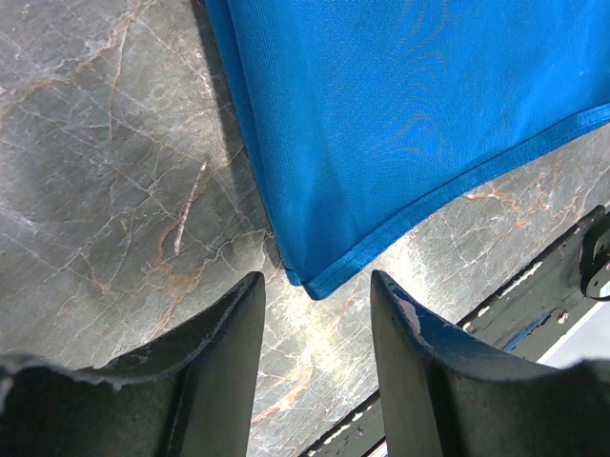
How far is pixel (530, 115) from me, looking through this camera? Use inches.
About 8.2 inches

Is the camera closer to pixel (78, 82) than to pixel (559, 351)? True or false?
True

Estimate the camera's range to pixel (132, 112). Use inches.
About 4.7 inches

